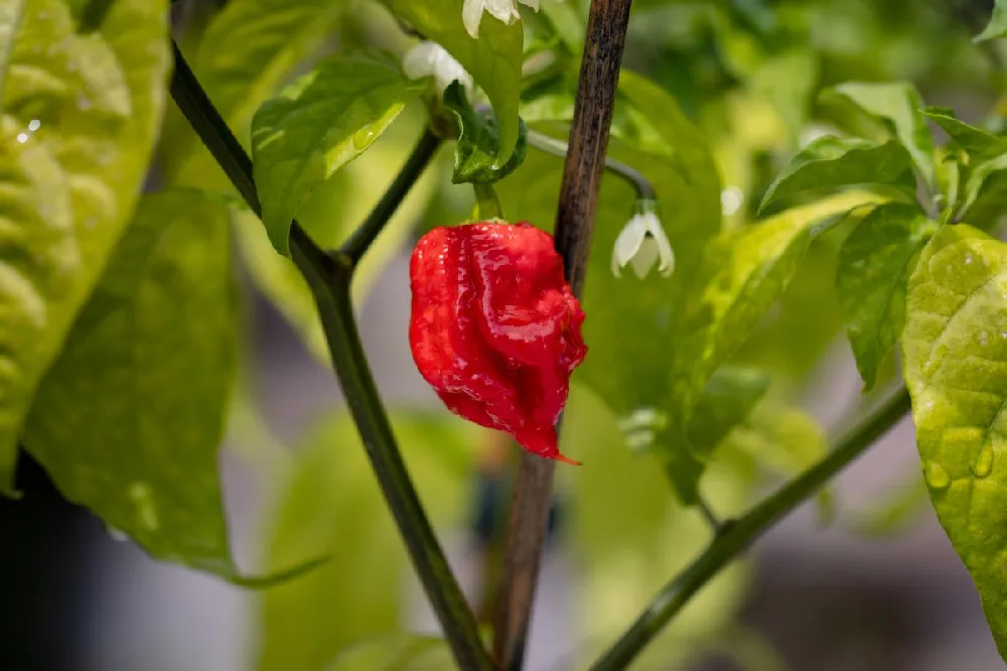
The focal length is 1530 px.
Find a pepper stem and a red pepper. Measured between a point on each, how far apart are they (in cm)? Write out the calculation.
Pepper stem: pixel (391, 198), depth ≈ 32.6 cm
Red pepper: pixel (495, 328), depth ≈ 30.3 cm
Offset across the image ≈ 3.6 cm
Depth offset = 32.6 - 30.3 = 2.3 cm
Straight-line distance = sqrt(offset across the image^2 + depth offset^2) = sqrt(3.6^2 + 2.3^2) = 4.3 cm
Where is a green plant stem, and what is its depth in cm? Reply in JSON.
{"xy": [748, 533], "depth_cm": 36.8}
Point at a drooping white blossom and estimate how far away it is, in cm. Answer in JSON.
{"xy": [435, 66], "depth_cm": 33.1}
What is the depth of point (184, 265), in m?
0.379
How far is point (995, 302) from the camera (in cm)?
29.5
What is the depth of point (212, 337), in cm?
38.5
